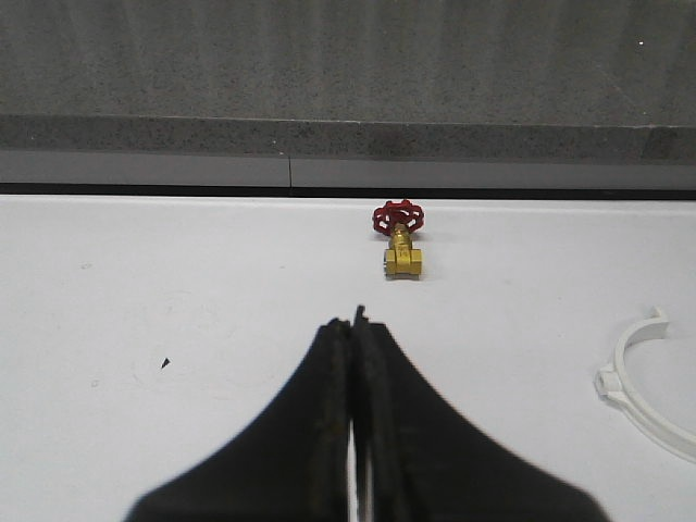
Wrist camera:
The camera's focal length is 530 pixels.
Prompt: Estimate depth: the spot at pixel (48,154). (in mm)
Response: 568 mm.

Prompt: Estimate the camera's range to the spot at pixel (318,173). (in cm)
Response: 58.7 cm.

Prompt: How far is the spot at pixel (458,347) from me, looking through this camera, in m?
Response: 0.441 m.

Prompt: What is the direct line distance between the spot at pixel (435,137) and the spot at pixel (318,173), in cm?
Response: 13.3 cm.

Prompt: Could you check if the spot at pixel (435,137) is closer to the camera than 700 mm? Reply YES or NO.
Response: YES.

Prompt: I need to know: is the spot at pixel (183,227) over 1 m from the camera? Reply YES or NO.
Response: NO.

